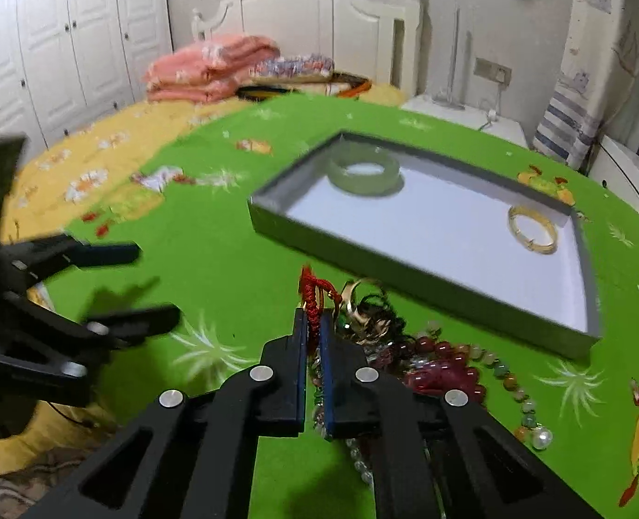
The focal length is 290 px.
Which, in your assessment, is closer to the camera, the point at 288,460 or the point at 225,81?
the point at 288,460

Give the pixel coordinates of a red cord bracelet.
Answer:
(313, 294)

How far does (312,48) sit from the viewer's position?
1.224 metres

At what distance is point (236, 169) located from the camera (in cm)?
31.6

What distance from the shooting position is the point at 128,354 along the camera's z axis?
160 mm

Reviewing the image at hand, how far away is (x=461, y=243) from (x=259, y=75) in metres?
1.120

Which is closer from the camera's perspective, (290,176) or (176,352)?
(176,352)

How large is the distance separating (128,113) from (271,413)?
182.9 centimetres

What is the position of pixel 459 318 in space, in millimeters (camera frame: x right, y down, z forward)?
(96, 41, 177)

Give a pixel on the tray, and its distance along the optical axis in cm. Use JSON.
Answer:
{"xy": [401, 280], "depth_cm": 18.4}

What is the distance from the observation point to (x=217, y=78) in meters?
1.097

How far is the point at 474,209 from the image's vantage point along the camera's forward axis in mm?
254

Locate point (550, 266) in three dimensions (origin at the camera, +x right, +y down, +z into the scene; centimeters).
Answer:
(21.2, 0.9, 20.0)

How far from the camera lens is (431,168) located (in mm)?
288

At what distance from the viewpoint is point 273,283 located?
8.02 inches

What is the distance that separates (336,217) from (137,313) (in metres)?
0.179

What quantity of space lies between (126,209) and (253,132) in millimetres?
221

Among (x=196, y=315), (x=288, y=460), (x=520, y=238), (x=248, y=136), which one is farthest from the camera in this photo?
(x=248, y=136)

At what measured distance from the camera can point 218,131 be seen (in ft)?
1.331
